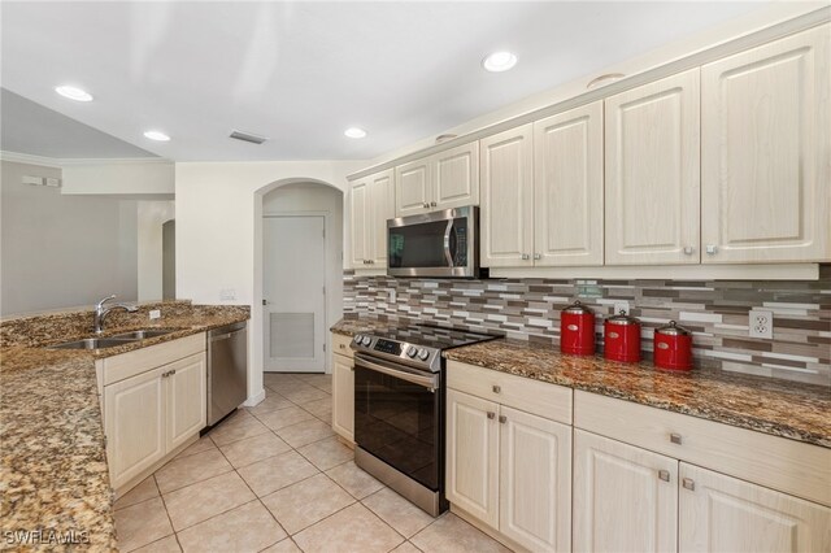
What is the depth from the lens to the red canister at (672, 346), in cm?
161.1
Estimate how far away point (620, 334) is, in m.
1.752
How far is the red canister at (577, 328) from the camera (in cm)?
190.4
